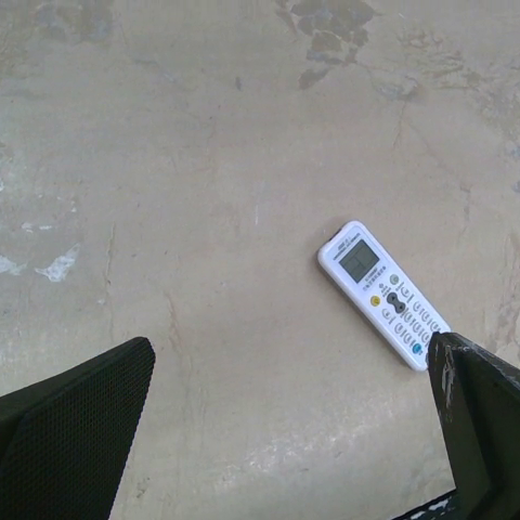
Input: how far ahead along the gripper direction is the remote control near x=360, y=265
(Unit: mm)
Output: 161 mm or so.
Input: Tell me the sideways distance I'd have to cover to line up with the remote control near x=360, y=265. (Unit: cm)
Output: It comes to 3.9 cm to the right.
